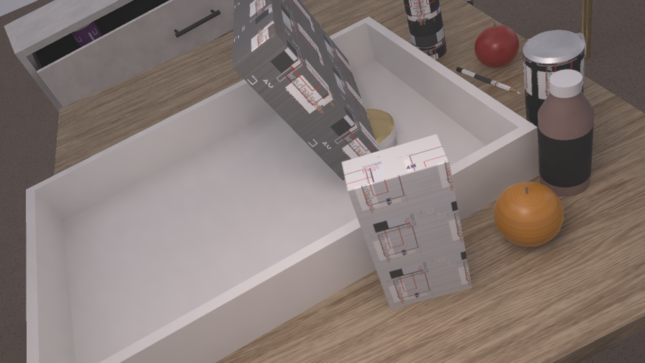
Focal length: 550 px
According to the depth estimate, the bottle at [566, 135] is 564 millimeters from the camera.
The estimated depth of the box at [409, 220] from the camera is 496 millimeters.
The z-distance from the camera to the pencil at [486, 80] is 809 millimeters.
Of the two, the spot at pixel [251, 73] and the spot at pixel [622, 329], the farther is the spot at pixel [251, 73].
